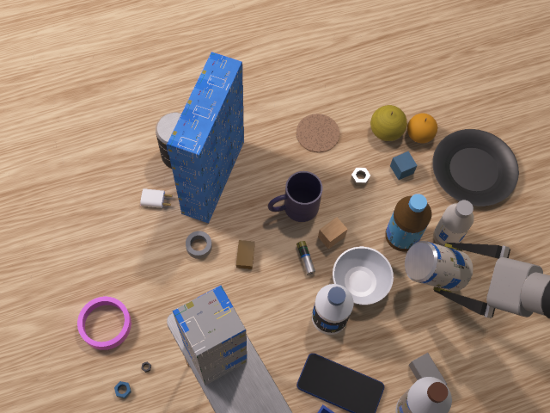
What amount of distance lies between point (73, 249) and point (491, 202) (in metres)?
0.82

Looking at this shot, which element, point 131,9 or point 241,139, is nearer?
point 241,139

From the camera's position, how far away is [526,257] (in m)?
1.48

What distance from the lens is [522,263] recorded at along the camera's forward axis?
4.011ft

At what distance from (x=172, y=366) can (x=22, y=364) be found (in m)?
0.27

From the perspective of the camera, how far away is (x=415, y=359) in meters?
1.36

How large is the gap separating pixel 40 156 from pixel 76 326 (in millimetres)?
369

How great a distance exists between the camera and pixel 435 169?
1533mm

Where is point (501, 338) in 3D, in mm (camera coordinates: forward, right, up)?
(1409, 420, -245)

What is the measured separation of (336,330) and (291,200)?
0.831 ft

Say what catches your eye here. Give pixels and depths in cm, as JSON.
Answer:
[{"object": "bottle", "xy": [454, 223], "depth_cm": 138.8}]

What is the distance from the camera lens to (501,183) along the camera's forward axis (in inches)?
60.27

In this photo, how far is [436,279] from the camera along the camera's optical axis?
1328 mm

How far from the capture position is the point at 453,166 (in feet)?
5.09

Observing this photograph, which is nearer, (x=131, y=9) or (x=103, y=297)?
(x=103, y=297)

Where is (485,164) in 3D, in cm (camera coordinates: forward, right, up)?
(155.4, 43.1, 8.5)

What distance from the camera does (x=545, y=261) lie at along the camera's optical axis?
1.48 metres

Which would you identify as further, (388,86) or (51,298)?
(388,86)
